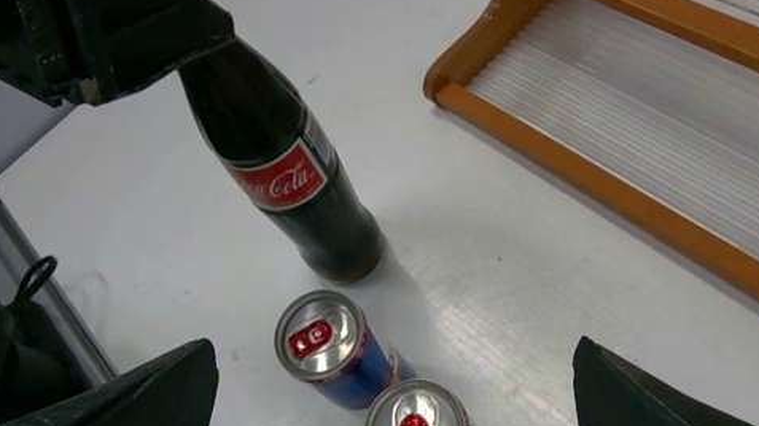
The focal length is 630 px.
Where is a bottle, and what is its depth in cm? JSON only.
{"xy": [268, 139], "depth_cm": 35.2}
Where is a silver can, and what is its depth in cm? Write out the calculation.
Position in the image: (328, 348)
Edge pixels: (305, 380), (368, 326)
Size in the image = sqrt((368 - 305)^2 + (380 - 326)^2) = 83 px
Real size ≈ 4.4 cm
Depth = focal length * real size / size in the image = 630 * 4.4 / 83 = 33.4 cm
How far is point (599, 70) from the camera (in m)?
0.526
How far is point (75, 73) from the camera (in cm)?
23.1
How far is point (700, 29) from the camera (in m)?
0.327
